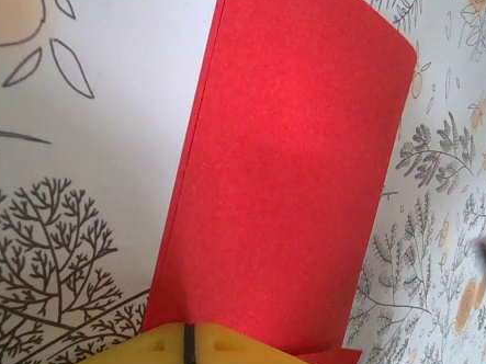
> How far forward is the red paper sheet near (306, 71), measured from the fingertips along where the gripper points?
1.6 in
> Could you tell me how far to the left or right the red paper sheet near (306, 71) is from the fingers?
right 1.2 in
